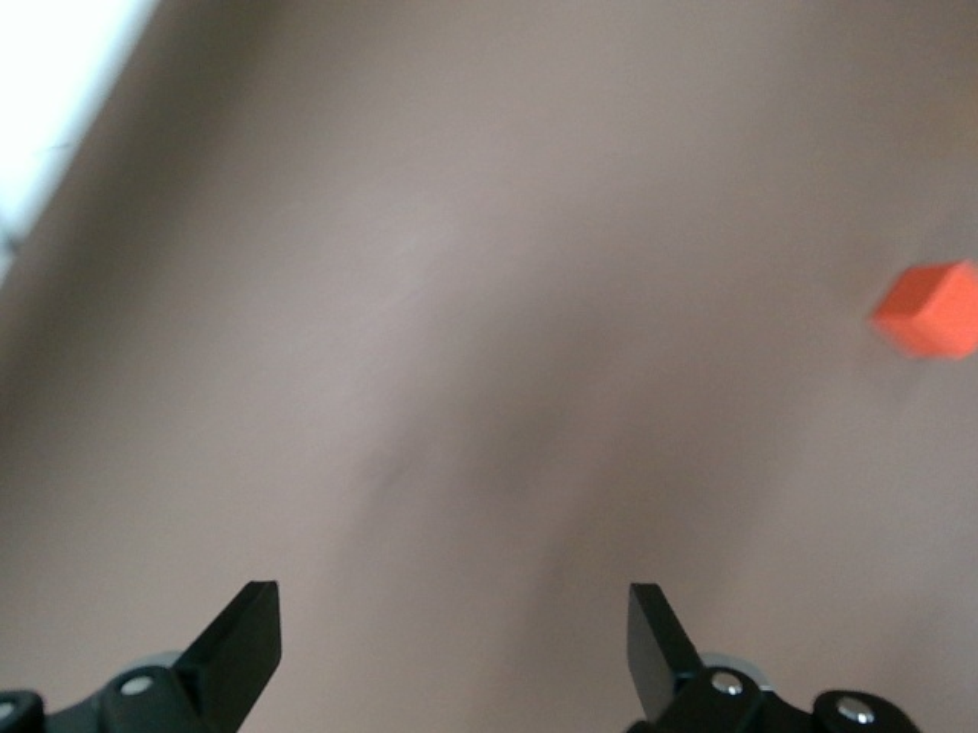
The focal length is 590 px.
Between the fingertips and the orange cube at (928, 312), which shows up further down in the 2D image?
The fingertips.
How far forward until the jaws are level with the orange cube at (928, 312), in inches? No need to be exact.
10 in.
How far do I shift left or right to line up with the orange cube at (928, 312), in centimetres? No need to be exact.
Right: 31 cm.
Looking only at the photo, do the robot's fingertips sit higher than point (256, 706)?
Yes.
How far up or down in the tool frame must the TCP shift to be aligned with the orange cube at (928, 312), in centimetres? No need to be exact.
Up: 8 cm.
